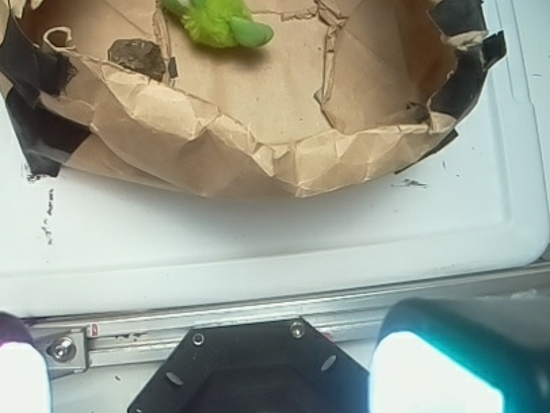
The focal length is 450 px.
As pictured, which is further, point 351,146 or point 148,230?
point 148,230

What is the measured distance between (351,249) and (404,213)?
0.139ft

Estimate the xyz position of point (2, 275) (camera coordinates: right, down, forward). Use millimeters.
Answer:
(-176, 47, 267)

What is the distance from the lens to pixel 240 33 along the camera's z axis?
26.2 cm

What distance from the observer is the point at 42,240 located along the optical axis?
0.888 feet

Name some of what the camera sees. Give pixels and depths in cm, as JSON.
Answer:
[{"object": "rock", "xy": [137, 54], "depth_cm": 25.9}]

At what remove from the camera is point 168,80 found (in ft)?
0.92

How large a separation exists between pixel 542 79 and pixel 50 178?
0.34 metres

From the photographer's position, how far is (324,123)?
11.69 inches

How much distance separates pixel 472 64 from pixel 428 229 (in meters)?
0.13

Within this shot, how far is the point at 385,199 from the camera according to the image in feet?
1.00

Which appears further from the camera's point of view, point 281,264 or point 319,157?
point 281,264

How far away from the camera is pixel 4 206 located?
268mm

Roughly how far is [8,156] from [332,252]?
0.728ft

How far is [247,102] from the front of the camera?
29.1 cm

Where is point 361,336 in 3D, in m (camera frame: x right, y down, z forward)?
(0.055, 0.084, 0.304)

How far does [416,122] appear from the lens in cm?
21.3
